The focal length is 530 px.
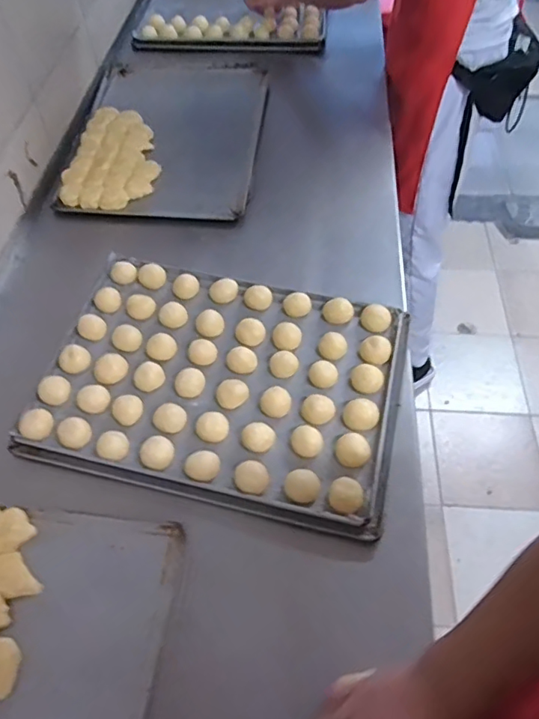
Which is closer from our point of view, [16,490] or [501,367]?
[16,490]

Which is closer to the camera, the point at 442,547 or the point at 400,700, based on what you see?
the point at 400,700

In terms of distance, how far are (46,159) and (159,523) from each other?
71.6 centimetres

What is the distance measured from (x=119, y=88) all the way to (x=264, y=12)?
43.0 centimetres

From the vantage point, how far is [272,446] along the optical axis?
0.63 meters

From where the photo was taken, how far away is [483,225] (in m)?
2.13

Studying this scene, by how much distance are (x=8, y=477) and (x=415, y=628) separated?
54.7 cm

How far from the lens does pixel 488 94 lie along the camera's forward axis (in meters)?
1.13

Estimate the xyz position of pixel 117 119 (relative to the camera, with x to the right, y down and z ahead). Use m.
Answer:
(-0.293, -0.464, 1.025)

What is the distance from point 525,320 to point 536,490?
0.64 metres

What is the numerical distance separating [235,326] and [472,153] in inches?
80.08

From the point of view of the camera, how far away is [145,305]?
2.489 feet

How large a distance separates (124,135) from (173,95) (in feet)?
0.53

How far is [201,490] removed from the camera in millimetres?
602

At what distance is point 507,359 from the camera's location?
1752 mm

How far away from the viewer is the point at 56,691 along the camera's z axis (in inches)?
20.06

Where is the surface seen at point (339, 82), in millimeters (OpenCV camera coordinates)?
(158, -628, 1200)

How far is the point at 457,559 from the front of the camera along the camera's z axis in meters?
1.36

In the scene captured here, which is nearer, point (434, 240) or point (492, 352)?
point (434, 240)

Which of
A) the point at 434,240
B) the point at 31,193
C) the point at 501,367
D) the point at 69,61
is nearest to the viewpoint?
the point at 31,193

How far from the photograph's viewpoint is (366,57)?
1.29 m

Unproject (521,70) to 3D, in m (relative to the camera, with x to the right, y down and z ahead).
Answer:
(0.509, -0.583, 1.072)

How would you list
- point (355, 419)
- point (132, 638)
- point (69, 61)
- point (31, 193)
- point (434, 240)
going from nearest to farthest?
point (132, 638) < point (355, 419) < point (31, 193) < point (69, 61) < point (434, 240)
